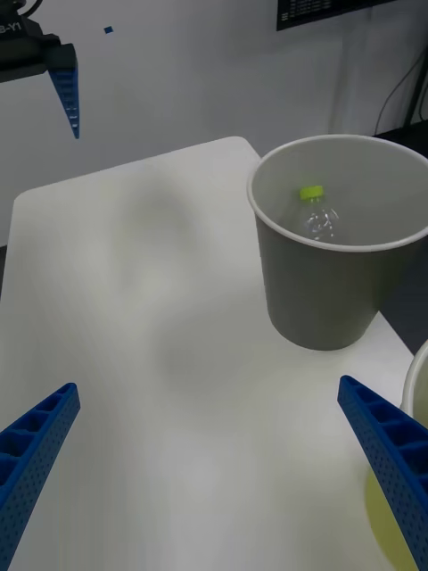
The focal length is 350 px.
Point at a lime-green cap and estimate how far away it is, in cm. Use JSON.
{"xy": [311, 192], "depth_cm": 47.0}
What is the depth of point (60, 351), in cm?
55.5
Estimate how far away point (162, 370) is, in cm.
51.8
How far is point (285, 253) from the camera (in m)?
0.365
